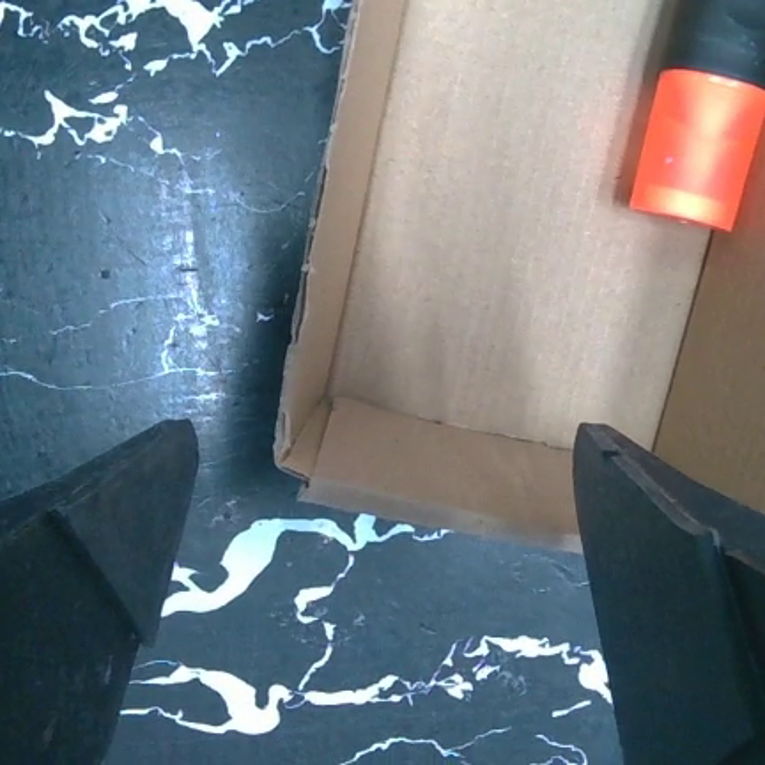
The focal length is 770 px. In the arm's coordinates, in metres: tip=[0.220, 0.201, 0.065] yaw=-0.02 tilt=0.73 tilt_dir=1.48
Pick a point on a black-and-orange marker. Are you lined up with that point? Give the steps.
Black-and-orange marker: at (718, 78)
Spot straight below the gripper: (374, 388)
Error right in the picture ~ 0.079 m
Error up in the picture ~ 0.073 m
Picture right, in the arm's axes = (cos(yaw), sin(yaw)) = (cos(-0.02), sin(-0.02)) = (1.000, -0.020)
Picture up, in the arm's axes = (-sin(yaw), cos(yaw)) = (0.020, 1.000)
Move = error right * picture right + error up * picture up = 0.079 * (1.000, -0.020) + 0.073 * (0.020, 1.000) = (0.080, 0.071) m
Target = tip + move = (0.220, 0.201) + (0.080, 0.071) = (0.300, 0.272) m
Distance to move = sqrt(0.080**2 + 0.071**2) = 0.107 m
Lined up (within 0.02 m)? 0.107 >= 0.02, so no
